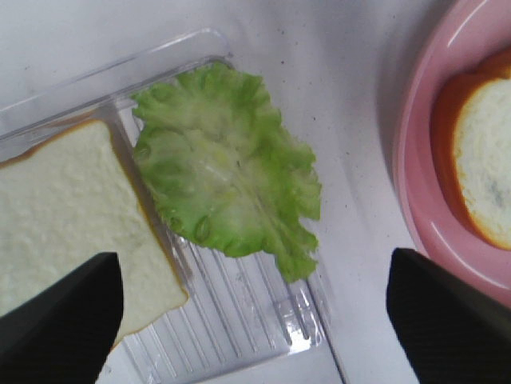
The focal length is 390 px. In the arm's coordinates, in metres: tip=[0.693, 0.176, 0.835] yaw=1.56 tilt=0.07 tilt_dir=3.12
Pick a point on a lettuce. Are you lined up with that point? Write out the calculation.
Lettuce: pixel (231, 182)
Going straight down, the gripper lands at: (251, 193)
Gap right in the image: about -0.010 m
Gap up in the image: about 0.004 m
Image right, in the arm's axes = (cos(yaw), sin(yaw)) = (cos(1.56), sin(1.56)) = (0.011, 1.000)
Image up, in the arm's axes = (-sin(yaw), cos(yaw)) = (-1.000, 0.011)
Move = gap right * image right + gap up * image up = -0.010 * (0.011, 1.000) + 0.004 * (-1.000, 0.011) = (-0.004, -0.010) m
Target = tip + move = (0.693, 0.176) + (-0.004, -0.010) = (0.689, 0.166) m
Distance to move = sqrt((-0.004)^2 + (-0.010)^2) = 0.011 m
Lined up (within 0.02 m)? 0.011 < 0.02, so yes
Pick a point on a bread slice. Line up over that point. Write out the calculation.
Bread slice: pixel (69, 206)
Going straight down, the gripper lands at: (251, 193)
Gap right in the image: about -0.081 m
Gap up in the image: about -0.001 m
Image right, in the arm's axes = (cos(yaw), sin(yaw)) = (cos(1.56), sin(1.56)) = (0.011, 1.000)
Image up, in the arm's axes = (-sin(yaw), cos(yaw)) = (-1.000, 0.011)
Move = gap right * image right + gap up * image up = -0.081 * (0.011, 1.000) + (-0.001) * (-1.000, 0.011) = (0.000, -0.081) m
Target = tip + move = (0.693, 0.176) + (0.000, -0.081) = (0.693, 0.095) m
Distance to move = sqrt(0.000^2 + (-0.081)^2) = 0.081 m
Lined up before moving (within 0.02 m)? 0.081 >= 0.02, so no
